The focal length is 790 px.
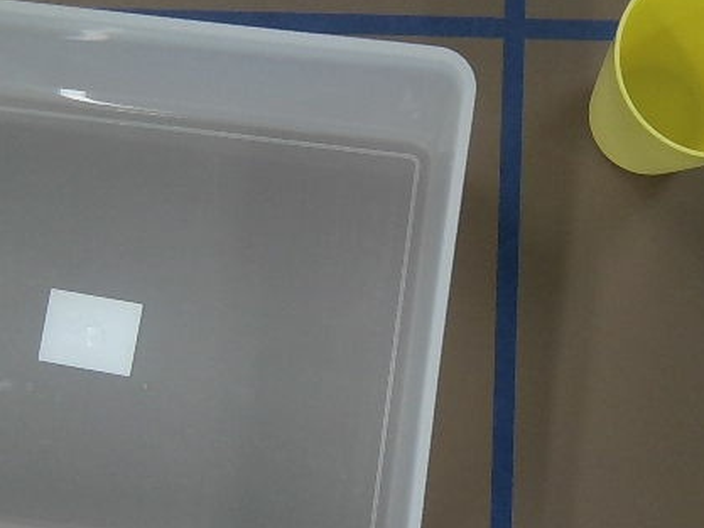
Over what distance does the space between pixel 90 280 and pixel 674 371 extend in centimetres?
27.7

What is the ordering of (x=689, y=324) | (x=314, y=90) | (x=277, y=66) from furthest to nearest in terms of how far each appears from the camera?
(x=689, y=324) > (x=314, y=90) > (x=277, y=66)

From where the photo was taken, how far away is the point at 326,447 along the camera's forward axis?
0.36 m

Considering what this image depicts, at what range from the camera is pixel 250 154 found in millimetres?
378

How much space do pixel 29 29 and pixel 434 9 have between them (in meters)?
0.18

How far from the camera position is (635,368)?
1.179ft

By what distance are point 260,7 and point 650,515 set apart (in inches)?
11.90

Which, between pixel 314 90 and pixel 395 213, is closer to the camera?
pixel 314 90

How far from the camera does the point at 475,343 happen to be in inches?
14.36

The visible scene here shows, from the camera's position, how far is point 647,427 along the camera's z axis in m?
0.36

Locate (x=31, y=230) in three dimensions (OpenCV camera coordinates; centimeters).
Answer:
(-15.3, -1.6, 38.1)

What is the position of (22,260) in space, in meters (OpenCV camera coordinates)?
(-0.157, -0.001, 0.380)

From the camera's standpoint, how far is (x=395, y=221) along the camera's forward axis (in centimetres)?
37.2

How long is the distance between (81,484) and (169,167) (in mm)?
155

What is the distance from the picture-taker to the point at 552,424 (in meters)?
0.36

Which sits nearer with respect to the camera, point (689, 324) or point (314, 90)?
point (314, 90)

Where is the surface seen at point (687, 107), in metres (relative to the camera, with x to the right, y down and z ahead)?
(0.159, -0.074, 0.370)

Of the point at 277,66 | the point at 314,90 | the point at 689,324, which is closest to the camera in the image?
the point at 277,66

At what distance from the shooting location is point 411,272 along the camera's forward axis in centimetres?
36.9

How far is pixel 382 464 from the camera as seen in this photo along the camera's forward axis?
36.1cm

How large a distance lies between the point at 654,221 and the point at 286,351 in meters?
0.18

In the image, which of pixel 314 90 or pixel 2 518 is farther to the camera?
pixel 2 518

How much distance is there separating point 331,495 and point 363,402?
0.05m
